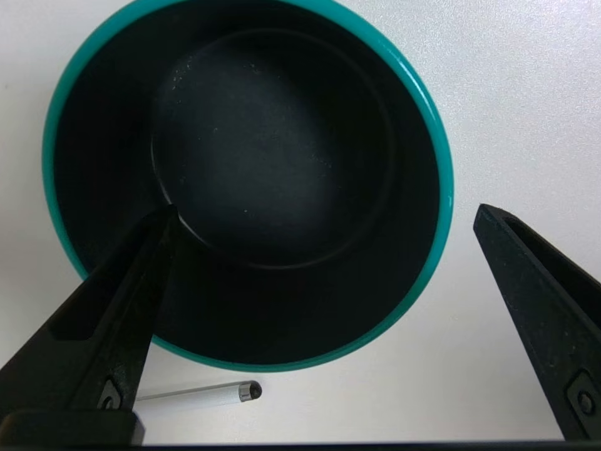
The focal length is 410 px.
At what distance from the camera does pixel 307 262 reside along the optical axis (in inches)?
6.76

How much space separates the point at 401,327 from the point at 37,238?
7.18 inches

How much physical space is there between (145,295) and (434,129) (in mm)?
79

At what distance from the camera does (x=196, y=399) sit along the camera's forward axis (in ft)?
0.72

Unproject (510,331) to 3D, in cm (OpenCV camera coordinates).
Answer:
(10.2, 5.2, 19.6)

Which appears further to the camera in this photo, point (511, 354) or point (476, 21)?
point (511, 354)

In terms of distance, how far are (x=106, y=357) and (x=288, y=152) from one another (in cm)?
10.8

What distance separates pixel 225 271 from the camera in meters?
0.16

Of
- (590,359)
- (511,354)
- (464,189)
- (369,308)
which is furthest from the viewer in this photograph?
(511,354)

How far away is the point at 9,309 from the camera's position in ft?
0.69

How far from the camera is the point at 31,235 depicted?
19.2 cm

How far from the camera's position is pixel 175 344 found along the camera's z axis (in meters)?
0.13

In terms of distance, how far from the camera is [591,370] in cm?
7.6

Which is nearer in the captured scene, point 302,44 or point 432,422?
point 302,44

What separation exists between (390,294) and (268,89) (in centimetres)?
8.8

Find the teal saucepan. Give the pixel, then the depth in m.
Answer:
(247,188), 0.168 m

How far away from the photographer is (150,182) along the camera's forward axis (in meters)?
0.15

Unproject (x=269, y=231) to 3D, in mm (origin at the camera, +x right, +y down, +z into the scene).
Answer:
(-13, 3, 171)
